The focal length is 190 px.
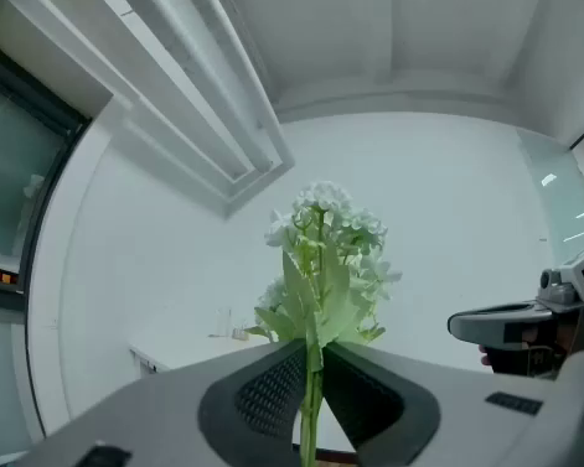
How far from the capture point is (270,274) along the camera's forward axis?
1.154m

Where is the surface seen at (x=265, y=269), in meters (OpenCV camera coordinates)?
(-0.168, 0.227, 1.176)

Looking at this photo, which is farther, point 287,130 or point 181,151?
point 287,130

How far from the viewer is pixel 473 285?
0.736 meters

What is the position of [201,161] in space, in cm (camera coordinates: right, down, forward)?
(-61.2, -48.9, 119.4)

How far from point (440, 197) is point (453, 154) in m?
0.427

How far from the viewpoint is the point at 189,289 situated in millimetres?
1041

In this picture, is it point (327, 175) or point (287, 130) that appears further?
point (287, 130)

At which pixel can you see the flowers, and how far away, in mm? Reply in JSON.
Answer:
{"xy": [322, 263], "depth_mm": 119}

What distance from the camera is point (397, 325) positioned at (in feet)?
2.673

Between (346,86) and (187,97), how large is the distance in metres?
1.629

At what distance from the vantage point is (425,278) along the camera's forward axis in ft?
2.776

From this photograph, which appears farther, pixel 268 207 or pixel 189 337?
pixel 268 207

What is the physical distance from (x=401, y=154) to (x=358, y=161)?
1.025ft

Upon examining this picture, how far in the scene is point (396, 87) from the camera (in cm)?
151.2

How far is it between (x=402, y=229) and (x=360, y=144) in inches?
28.61

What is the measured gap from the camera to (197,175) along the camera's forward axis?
46.00 inches

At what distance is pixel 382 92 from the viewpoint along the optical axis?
1.526 m
